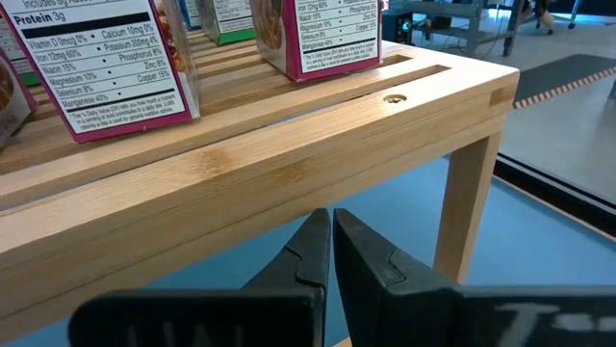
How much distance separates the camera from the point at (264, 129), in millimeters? approximately 109 mm
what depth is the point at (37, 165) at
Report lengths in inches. approximately 4.2 in
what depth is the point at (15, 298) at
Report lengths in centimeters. approximately 7.8 cm
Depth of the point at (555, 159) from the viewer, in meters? approximately 1.681 m
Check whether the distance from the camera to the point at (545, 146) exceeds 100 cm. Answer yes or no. yes
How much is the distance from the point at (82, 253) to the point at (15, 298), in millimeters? approximately 19 mm
